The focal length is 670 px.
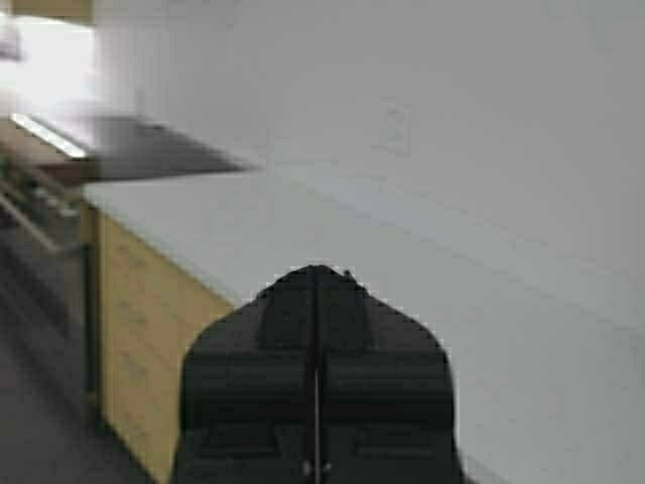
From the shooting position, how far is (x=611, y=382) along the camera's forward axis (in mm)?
1014

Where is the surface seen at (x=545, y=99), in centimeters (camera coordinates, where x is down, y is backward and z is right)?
(-29.9, -123.9, 40.6)

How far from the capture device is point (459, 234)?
4.756 ft

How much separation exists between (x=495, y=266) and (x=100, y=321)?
1.008m

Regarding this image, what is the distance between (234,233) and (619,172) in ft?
2.489

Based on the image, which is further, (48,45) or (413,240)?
(48,45)

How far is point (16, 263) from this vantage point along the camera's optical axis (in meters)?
2.070

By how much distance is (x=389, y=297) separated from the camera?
1.210 m

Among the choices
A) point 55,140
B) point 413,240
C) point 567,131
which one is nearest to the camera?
point 567,131

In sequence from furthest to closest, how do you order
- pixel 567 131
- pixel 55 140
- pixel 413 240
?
pixel 55 140 → pixel 413 240 → pixel 567 131

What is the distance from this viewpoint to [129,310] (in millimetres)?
1585

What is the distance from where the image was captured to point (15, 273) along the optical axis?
210.0 cm

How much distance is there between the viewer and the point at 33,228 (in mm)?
1801

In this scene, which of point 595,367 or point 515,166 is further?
point 515,166

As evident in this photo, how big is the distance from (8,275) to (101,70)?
36.49 inches

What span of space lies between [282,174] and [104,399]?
0.789 meters

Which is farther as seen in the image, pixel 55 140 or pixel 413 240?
pixel 55 140

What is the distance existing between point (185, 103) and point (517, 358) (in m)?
1.522

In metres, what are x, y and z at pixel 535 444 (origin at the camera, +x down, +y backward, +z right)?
(0.233, -0.852, 0.267)

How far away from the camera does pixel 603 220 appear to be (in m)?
1.198

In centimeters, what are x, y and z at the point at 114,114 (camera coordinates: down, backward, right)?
(-55.1, -251.8, -79.3)

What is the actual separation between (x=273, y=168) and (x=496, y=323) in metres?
0.938

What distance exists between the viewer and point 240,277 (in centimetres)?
122.9
